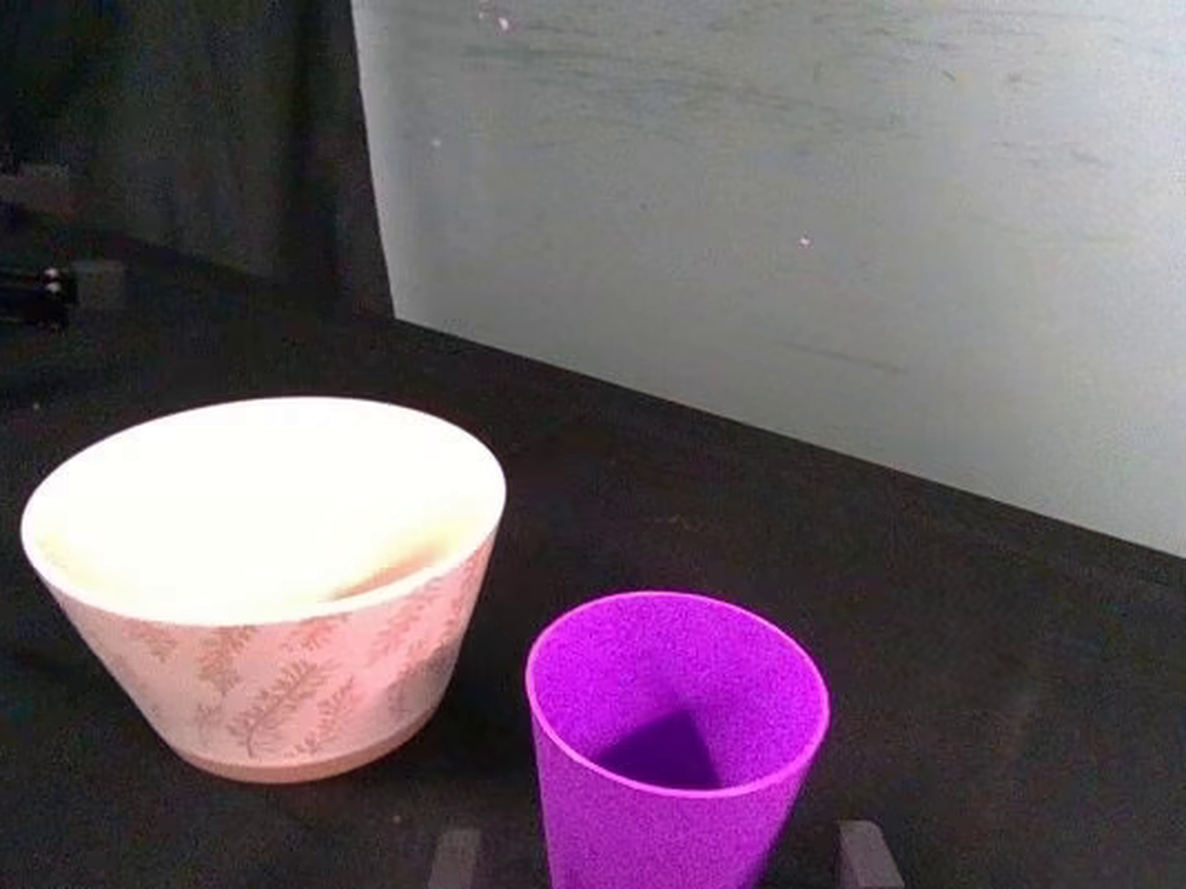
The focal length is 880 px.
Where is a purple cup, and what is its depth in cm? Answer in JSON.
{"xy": [681, 714], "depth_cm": 22.3}
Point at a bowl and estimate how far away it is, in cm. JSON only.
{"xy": [269, 564], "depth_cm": 32.0}
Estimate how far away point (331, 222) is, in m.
0.855
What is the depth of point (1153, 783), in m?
0.285
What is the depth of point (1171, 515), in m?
0.672
